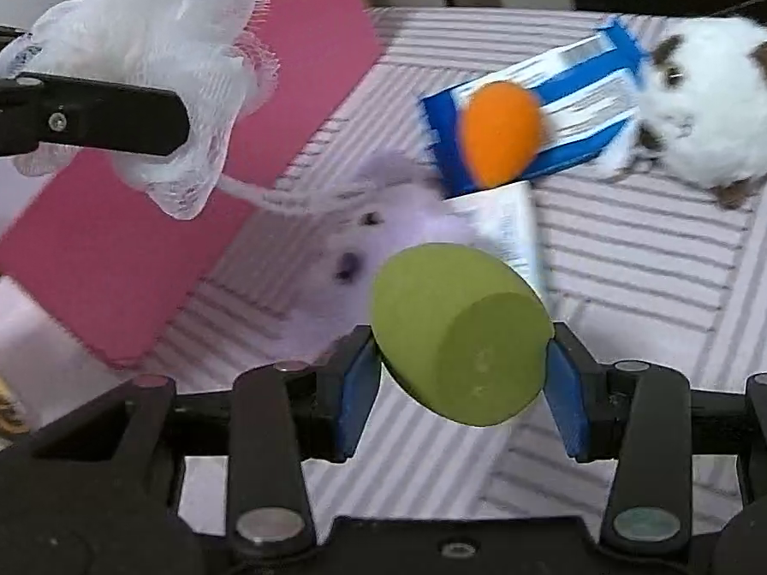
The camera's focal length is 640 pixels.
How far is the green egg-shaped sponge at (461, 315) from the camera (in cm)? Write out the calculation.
Actual size ~ 3.9 cm
Endpoints: (442, 417), (475, 248)
Apparent size = sqrt((475 - 442)**2 + (417 - 248)**2) = 172 px
Distance from the camera = focal length * actual size / apparent size = 640 * 3.9 / 172 = 14.5 cm
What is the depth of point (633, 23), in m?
0.377
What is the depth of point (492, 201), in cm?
28.0
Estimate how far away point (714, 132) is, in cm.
23.2
